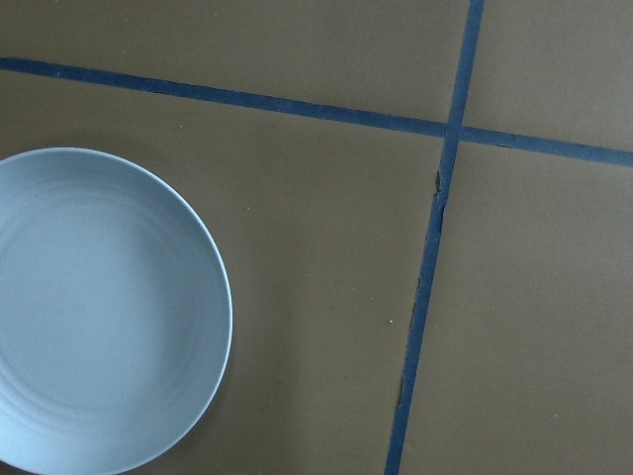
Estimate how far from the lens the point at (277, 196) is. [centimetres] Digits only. 33.0
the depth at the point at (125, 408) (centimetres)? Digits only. 33.4
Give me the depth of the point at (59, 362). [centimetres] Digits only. 33.5
